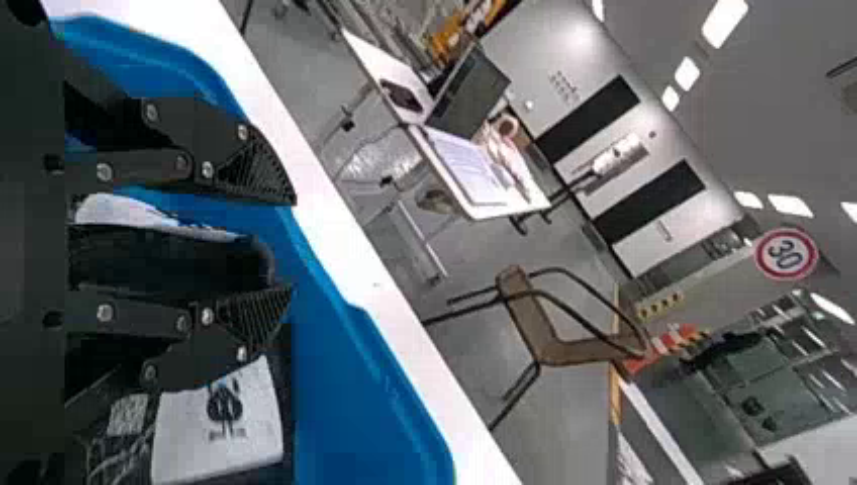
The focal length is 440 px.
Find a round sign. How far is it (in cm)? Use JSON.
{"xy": [787, 249], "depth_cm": 384.3}
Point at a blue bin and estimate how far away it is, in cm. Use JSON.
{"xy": [366, 439], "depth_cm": 25.9}
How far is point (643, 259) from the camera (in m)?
9.25
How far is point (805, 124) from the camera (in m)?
4.20
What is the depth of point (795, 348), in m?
8.43
